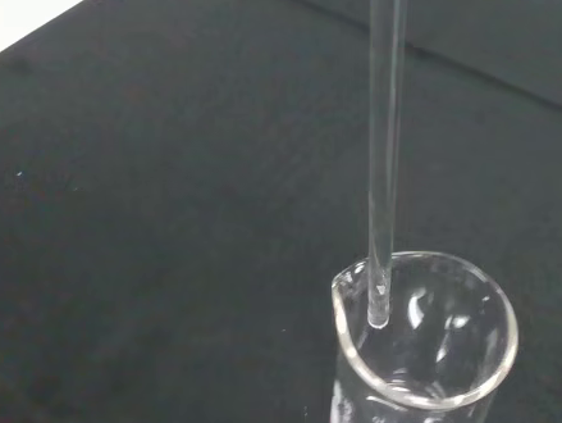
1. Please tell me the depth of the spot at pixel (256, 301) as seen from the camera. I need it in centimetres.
42.6
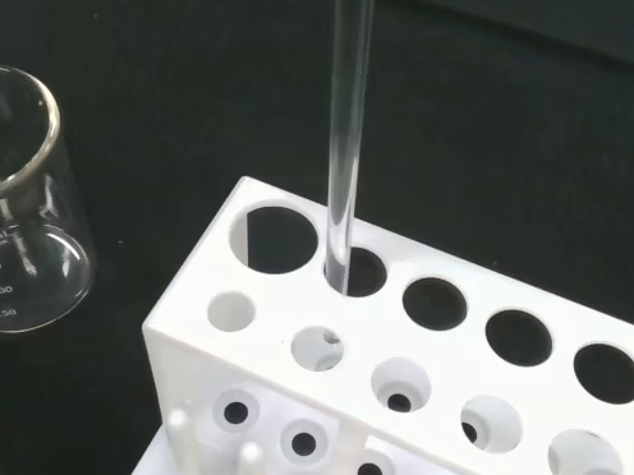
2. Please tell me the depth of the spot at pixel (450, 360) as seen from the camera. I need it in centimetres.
24.7
